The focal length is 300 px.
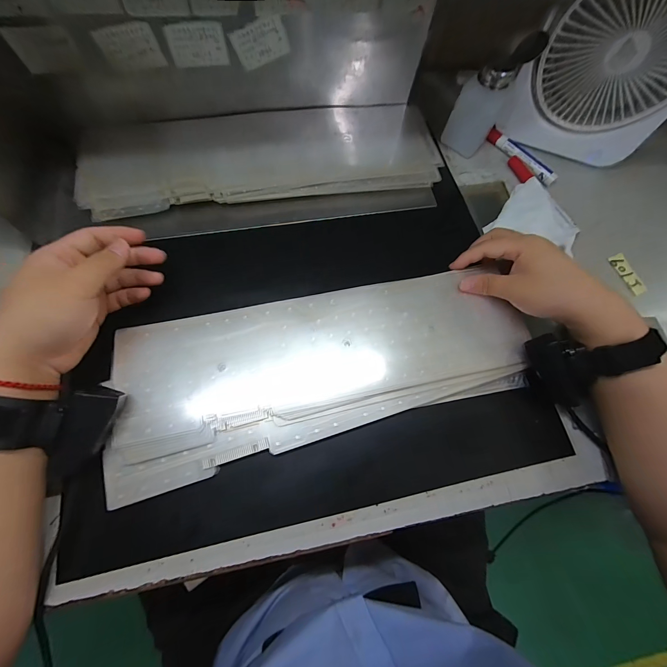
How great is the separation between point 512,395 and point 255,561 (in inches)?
11.62

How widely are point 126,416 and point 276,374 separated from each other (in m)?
0.14

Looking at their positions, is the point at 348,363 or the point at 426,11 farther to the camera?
the point at 426,11

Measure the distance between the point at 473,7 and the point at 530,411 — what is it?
0.60 m

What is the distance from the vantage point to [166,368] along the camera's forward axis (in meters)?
0.29

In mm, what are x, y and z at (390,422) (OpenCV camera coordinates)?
(56, 87, 298)

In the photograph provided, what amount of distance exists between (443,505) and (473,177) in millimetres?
425

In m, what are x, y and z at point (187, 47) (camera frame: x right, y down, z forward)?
(-0.161, -0.315, 0.335)

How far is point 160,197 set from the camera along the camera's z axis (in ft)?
1.17

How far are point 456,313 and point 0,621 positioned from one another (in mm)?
450

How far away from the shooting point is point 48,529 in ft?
0.83

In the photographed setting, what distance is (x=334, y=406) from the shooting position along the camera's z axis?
294 mm

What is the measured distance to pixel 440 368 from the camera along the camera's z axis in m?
0.31

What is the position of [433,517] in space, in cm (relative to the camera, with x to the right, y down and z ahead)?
(9.2, 16.9, 28.0)

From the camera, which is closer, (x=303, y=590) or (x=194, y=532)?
(x=194, y=532)

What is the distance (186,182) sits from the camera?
1.208 ft

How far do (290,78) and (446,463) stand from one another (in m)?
0.48

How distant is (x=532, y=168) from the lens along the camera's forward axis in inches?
16.90

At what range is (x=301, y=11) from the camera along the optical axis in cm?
32.5

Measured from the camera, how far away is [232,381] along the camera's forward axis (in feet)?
0.95
